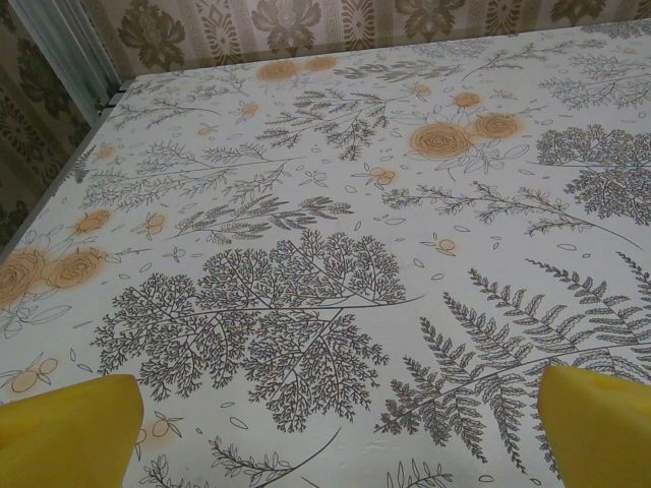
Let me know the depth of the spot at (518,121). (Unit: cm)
27.2 centimeters

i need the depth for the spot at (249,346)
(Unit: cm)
18.4 centimeters

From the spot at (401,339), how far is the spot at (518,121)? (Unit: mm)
187 millimeters

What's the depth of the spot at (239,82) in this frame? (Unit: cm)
36.1 centimeters

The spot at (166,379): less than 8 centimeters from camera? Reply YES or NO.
NO

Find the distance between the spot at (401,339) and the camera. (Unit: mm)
177 millimeters

